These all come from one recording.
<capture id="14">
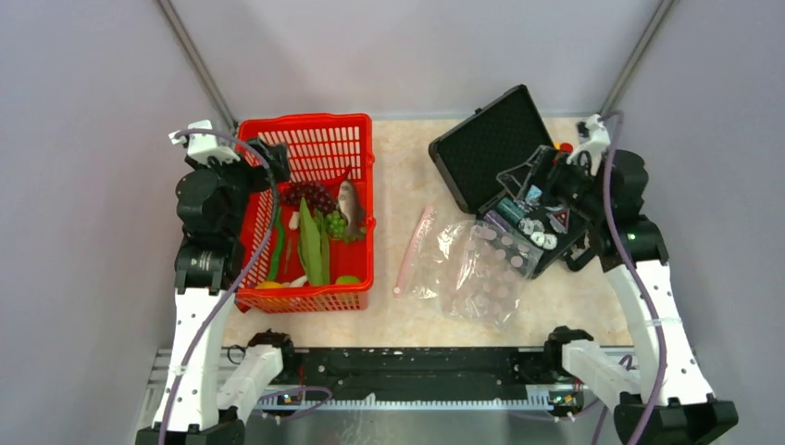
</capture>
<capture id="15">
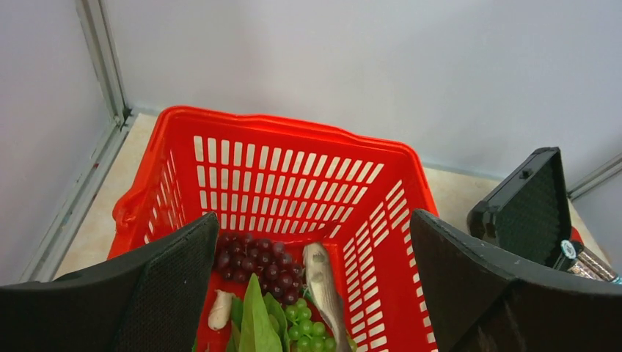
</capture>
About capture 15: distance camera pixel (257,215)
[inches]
19.4 in
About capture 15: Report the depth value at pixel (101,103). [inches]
23.6 in
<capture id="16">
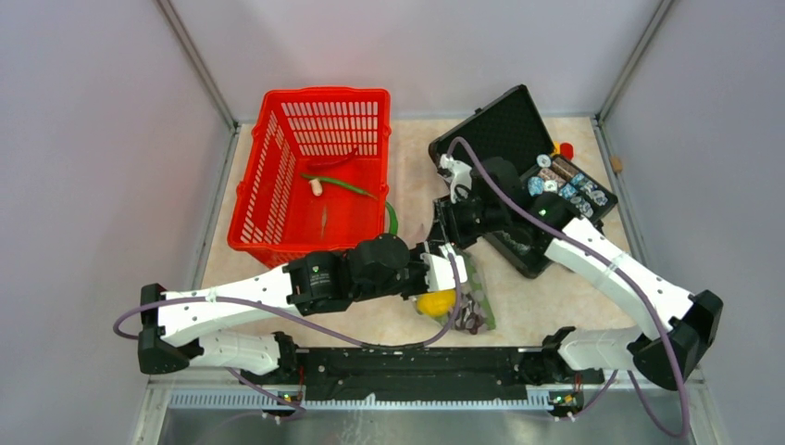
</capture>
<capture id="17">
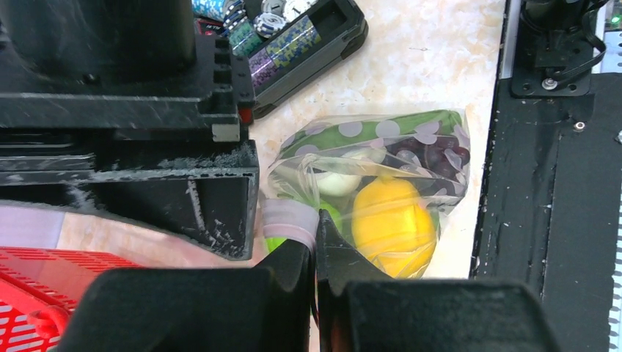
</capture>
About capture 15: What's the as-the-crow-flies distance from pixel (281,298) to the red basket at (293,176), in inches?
6.7 in
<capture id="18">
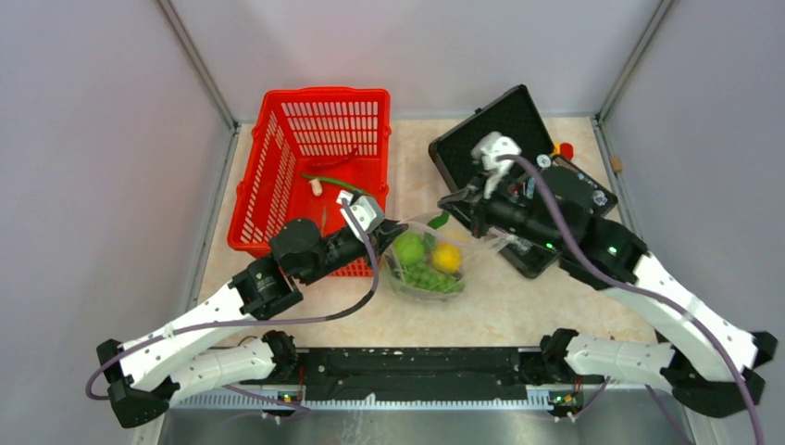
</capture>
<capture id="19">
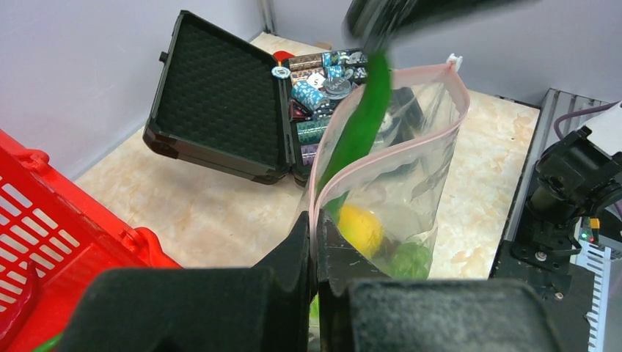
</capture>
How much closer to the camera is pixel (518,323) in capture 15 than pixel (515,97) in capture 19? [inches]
24.9 in
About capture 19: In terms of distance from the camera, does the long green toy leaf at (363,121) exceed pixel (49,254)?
No
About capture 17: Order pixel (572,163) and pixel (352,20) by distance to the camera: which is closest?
Pixel (572,163)
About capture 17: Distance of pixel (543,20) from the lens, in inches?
12.8 in
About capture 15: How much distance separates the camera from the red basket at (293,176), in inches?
17.0 in
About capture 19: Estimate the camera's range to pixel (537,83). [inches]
25.9 in
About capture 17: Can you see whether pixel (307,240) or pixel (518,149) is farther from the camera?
Pixel (518,149)
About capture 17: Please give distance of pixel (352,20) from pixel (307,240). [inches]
13.9 in
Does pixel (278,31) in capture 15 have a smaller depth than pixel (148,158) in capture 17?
No
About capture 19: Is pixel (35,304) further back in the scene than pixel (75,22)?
No
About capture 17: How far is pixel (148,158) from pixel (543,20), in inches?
15.6 in
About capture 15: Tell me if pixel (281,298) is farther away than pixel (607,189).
No
